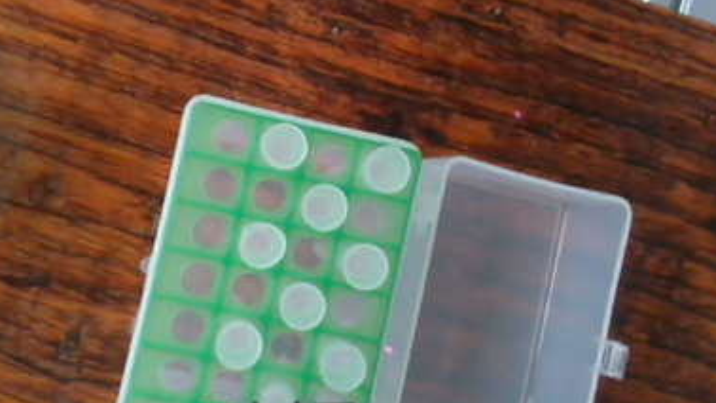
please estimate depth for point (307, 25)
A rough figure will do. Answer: Around 43 centimetres.
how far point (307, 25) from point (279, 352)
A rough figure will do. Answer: I'd say 20 centimetres.
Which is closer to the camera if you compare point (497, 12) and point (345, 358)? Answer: It's point (345, 358).
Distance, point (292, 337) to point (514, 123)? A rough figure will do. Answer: About 21 centimetres.
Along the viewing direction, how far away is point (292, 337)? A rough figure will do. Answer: Estimated at 29 centimetres.
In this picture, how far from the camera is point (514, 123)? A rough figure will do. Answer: Estimated at 45 centimetres.
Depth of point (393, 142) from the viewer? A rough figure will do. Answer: It's about 30 centimetres away.
